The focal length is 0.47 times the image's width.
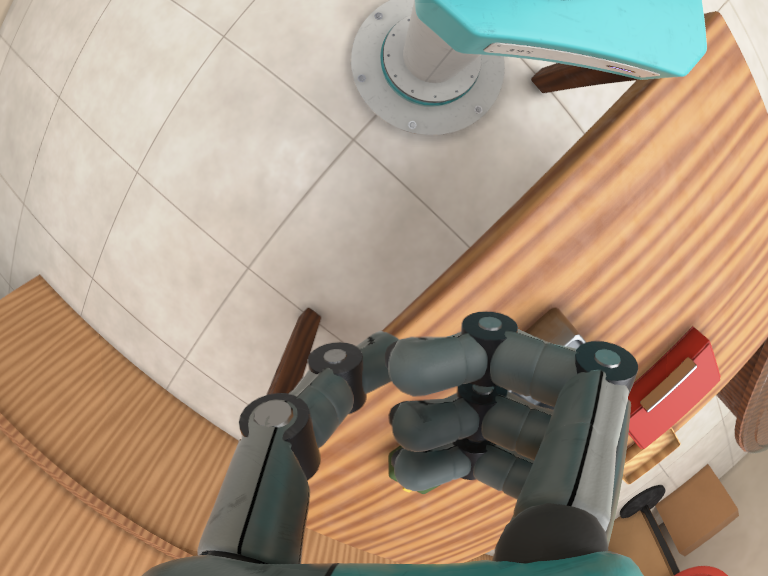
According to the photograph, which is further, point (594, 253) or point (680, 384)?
point (680, 384)

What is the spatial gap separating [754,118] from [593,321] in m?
0.477

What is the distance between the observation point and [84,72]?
3.059ft

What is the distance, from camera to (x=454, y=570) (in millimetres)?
32

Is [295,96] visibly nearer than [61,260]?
Yes

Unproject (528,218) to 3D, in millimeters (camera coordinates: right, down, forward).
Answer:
(180, -87, 424)

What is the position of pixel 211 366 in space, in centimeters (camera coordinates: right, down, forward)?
(-77.5, 35.3, 148.7)

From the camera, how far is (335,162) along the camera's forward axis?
1136 millimetres

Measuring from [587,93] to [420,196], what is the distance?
71.9cm

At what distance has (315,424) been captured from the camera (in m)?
0.085

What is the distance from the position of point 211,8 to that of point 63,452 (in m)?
1.736

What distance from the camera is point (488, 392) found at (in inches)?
3.47

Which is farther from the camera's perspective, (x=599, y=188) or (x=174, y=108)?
(x=174, y=108)

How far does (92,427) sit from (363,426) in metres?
1.363

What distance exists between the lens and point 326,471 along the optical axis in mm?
622

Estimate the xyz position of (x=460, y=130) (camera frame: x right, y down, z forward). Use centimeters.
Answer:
(24.8, -51.0, 108.7)

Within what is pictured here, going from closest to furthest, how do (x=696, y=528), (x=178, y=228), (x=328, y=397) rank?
(x=328, y=397), (x=178, y=228), (x=696, y=528)

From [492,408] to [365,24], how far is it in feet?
3.845

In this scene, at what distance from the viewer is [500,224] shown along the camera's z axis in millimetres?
462

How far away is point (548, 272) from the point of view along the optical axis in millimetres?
453

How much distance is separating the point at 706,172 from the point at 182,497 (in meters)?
1.929

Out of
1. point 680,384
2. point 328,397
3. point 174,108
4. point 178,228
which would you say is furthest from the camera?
point 178,228

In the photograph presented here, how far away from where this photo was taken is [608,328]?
49.0cm
